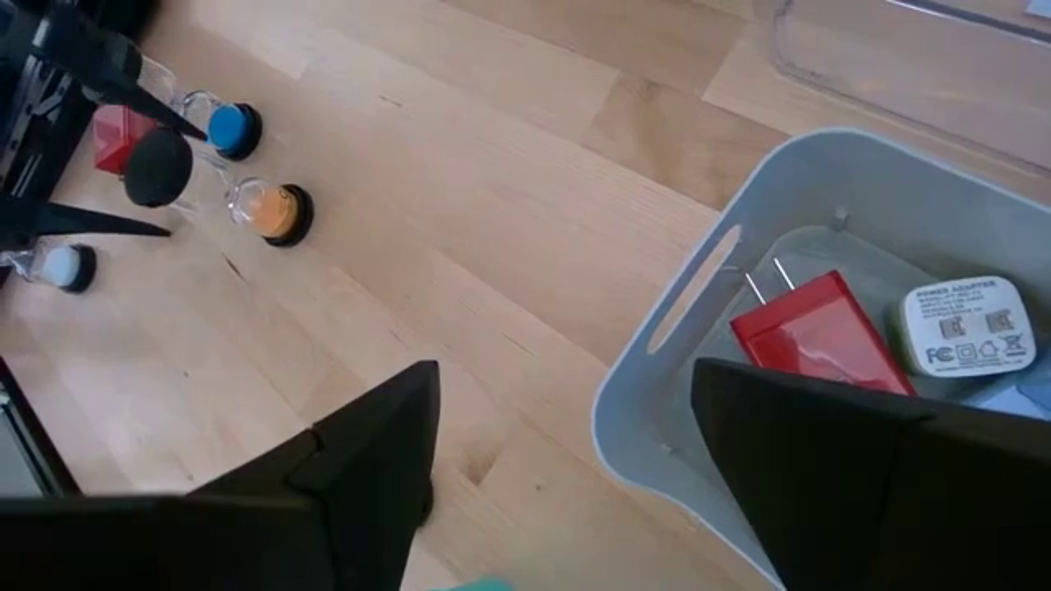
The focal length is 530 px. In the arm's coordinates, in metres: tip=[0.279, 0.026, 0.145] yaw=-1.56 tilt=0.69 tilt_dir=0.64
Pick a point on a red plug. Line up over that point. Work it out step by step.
Red plug: at (815, 329)
Where the gripper would land: (695, 390)
Gap right in the picture ~ 0.051 m
Gap up in the picture ~ 0.022 m
Picture right, in the arm's axes = (cos(yaw), sin(yaw)) = (cos(-1.56), sin(-1.56)) = (0.011, -1.000)
Picture up, in the arm's axes = (-sin(yaw), cos(yaw)) = (1.000, 0.011)
Move = gap right * picture right + gap up * picture up = 0.051 * (0.011, -1.000) + 0.022 * (1.000, 0.011) = (0.023, -0.051) m
Target = tip + move = (0.279, 0.026) + (0.023, -0.051) = (0.302, -0.025) m
Length of the move = sqrt(0.023**2 + (-0.051)**2) = 0.056 m
Lined up before the move (within 0.02 m)? 0.056 >= 0.02, so no
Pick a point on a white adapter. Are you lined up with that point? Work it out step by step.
White adapter: at (972, 329)
Where the gripper would land: (695, 390)
Gap right in the picture ~ 0.097 m
Gap up in the picture ~ 0.019 m
Picture right, in the arm's axes = (cos(yaw), sin(yaw)) = (cos(-1.56), sin(-1.56)) = (0.011, -1.000)
Picture up, in the arm's axes = (-sin(yaw), cos(yaw)) = (1.000, 0.011)
Move = gap right * picture right + gap up * picture up = 0.097 * (0.011, -1.000) + 0.019 * (1.000, 0.011) = (0.020, -0.097) m
Target = tip + move = (0.279, 0.026) + (0.020, -0.097) = (0.299, -0.071) m
Length of the move = sqrt(0.020**2 + (-0.097)**2) = 0.099 m
Lined up (within 0.02 m)? 0.099 >= 0.02, so no
